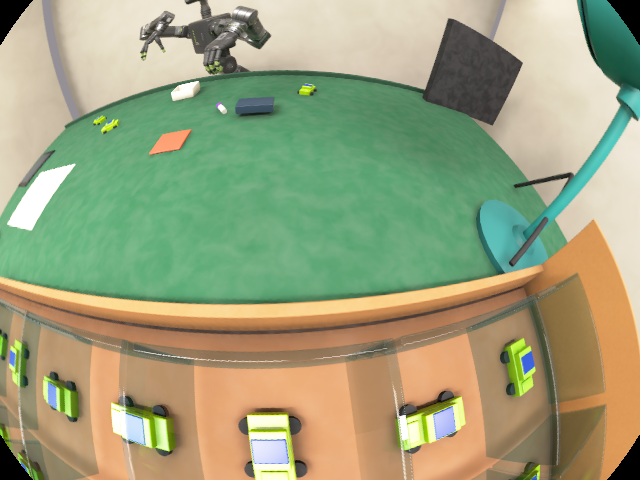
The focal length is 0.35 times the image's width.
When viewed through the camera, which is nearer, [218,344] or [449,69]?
[218,344]

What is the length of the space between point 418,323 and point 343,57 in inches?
98.57

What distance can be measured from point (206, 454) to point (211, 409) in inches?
2.59

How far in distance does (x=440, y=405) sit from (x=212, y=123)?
908mm

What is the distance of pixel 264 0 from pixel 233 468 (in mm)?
2690

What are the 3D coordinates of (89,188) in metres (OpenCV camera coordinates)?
(-0.735, -0.164, 0.435)

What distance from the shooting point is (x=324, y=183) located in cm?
50.3

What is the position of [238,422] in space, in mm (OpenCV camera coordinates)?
(-95, 213, 190)

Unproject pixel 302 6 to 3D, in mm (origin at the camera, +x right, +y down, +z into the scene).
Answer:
(-162, -2162, 1279)

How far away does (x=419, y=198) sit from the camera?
515 millimetres

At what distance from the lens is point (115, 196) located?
427 millimetres

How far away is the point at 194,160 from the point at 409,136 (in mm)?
701

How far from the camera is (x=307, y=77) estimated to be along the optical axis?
998 millimetres

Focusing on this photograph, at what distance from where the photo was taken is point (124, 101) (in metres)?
0.845

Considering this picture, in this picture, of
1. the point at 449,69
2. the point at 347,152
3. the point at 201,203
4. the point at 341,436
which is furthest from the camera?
the point at 449,69

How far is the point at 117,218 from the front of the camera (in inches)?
15.36

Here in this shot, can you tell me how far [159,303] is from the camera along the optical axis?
20.0 centimetres

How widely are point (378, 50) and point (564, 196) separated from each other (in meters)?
2.356

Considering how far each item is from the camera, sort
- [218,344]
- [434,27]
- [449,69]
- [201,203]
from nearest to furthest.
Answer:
[218,344]
[201,203]
[449,69]
[434,27]

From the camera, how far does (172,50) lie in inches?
53.53

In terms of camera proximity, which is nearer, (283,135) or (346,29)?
(283,135)

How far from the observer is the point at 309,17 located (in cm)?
138.8
